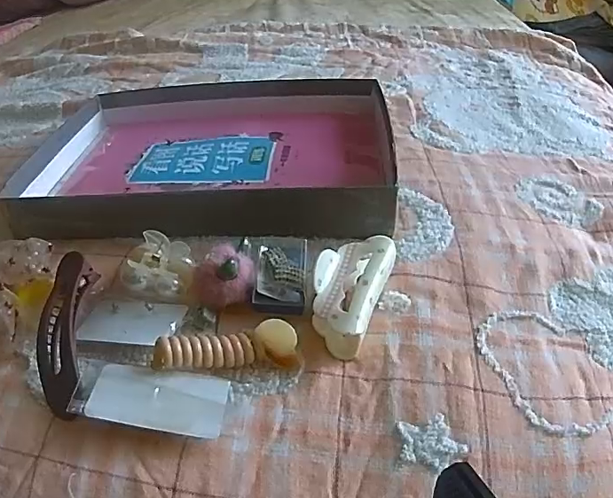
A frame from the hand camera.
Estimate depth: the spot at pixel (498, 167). Roughly 45.6cm.
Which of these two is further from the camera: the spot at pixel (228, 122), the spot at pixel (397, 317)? The spot at pixel (228, 122).
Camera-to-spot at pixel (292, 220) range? Roughly 37.0cm.
